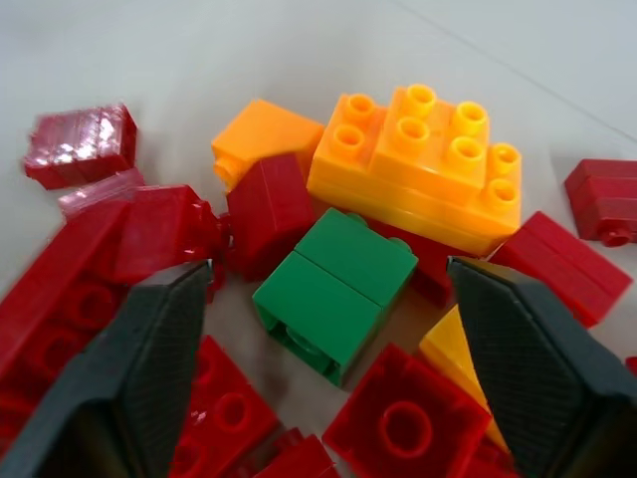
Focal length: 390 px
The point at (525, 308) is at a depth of 6.8 cm.
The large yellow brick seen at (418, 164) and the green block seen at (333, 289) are 4.1 cm apart.
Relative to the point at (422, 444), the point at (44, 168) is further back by 4.9 cm.
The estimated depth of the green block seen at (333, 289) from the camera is 10.4 cm.
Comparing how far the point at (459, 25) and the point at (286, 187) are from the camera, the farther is the point at (459, 25).
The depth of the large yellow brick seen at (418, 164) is 10.6 cm.
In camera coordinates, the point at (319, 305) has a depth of 10.2 cm.
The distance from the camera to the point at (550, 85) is 19.2 cm.
